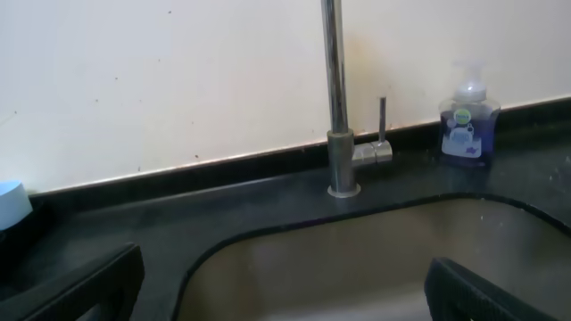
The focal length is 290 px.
Is the tap @ [335, 106] to your left, gripper-wise? (Y/N)

N.

fingertips to the tap @ [335, 106], forward component along the approach axis only? Tell me briefly.

Approx. 0.328 m.

